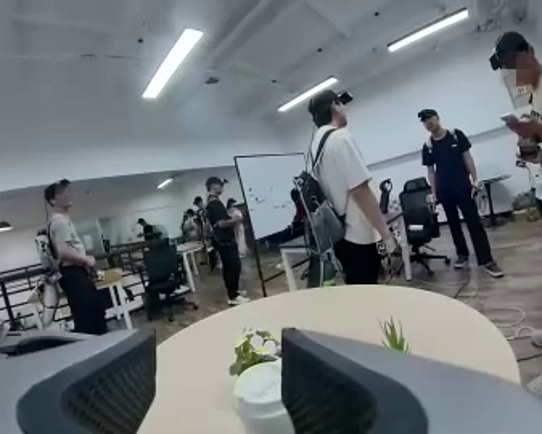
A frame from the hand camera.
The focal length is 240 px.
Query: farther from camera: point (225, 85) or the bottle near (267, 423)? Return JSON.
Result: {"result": "point (225, 85)"}
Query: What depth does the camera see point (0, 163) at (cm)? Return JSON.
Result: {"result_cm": 178.5}
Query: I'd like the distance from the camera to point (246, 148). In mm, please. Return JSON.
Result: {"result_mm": 4524}
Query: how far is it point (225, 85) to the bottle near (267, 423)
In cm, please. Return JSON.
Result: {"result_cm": 420.4}
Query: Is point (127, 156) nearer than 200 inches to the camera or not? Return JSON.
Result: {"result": true}
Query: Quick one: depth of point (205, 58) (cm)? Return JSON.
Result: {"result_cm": 295.2}
